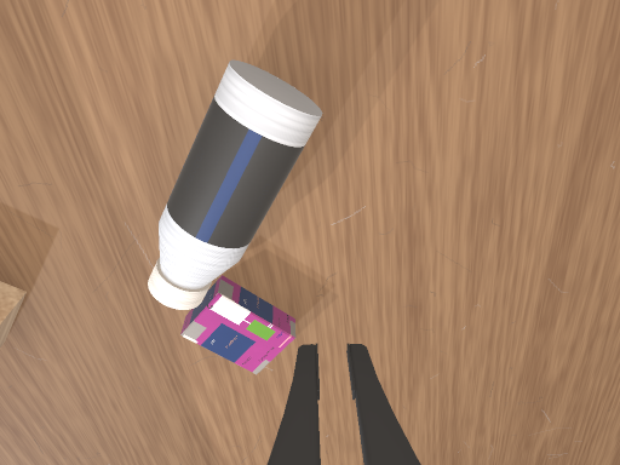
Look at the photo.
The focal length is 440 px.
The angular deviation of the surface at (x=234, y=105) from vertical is 52°.
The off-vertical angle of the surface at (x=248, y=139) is 83°.
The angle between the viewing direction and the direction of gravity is 30°.
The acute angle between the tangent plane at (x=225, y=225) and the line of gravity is 77°.
